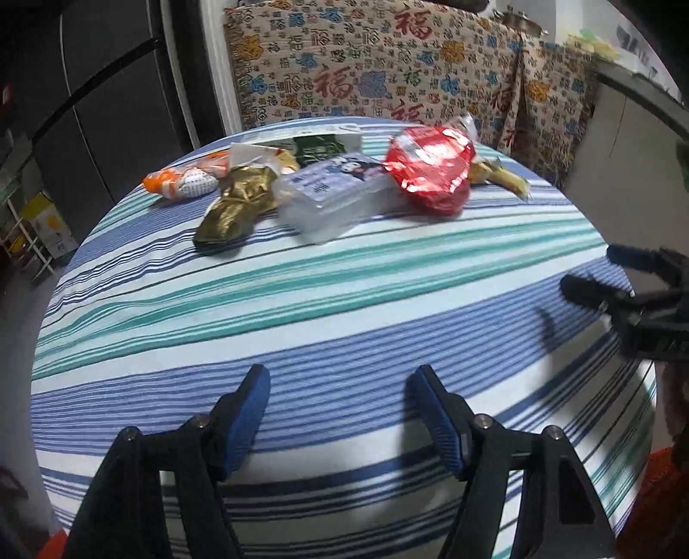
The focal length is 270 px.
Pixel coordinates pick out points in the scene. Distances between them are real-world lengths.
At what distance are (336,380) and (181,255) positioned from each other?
15.8cm

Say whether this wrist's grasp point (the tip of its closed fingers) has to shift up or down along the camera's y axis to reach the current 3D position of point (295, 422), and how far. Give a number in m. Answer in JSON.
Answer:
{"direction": "down", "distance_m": 0.025}

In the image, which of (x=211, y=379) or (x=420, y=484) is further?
(x=211, y=379)

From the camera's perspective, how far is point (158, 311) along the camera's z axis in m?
0.15

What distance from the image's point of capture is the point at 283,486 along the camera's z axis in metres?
0.09

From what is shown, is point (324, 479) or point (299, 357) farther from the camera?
point (299, 357)

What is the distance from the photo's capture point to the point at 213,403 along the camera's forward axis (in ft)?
0.38

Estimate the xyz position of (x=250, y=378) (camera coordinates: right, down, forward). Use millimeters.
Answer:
(-38, 35, 103)

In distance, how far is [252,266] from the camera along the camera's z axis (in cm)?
17.4

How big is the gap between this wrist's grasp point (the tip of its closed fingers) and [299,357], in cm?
2.1

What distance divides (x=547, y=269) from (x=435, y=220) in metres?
0.11

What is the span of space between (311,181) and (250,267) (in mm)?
76

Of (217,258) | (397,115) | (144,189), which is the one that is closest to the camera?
(217,258)

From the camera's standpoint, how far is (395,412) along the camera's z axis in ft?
0.38

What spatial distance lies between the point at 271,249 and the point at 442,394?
0.481ft

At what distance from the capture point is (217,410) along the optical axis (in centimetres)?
8.1

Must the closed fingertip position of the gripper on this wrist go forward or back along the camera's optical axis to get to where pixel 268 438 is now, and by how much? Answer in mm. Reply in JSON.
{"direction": "back", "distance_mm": 23}

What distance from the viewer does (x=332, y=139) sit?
0.21m

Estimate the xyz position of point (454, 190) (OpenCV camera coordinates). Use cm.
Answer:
(8.9, -8.3, 18.0)

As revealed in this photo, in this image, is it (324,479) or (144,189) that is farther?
(144,189)

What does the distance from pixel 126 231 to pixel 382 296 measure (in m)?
0.28

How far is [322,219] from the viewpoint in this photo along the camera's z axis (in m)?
0.17

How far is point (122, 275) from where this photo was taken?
176mm

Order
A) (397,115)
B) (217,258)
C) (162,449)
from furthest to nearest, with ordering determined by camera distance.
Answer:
(397,115), (217,258), (162,449)

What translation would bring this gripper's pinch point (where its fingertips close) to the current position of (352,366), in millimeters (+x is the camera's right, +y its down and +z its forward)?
(6, 1, 0)

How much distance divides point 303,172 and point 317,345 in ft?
0.44

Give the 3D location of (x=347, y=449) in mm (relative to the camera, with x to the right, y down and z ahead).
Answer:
(3, 69, 105)
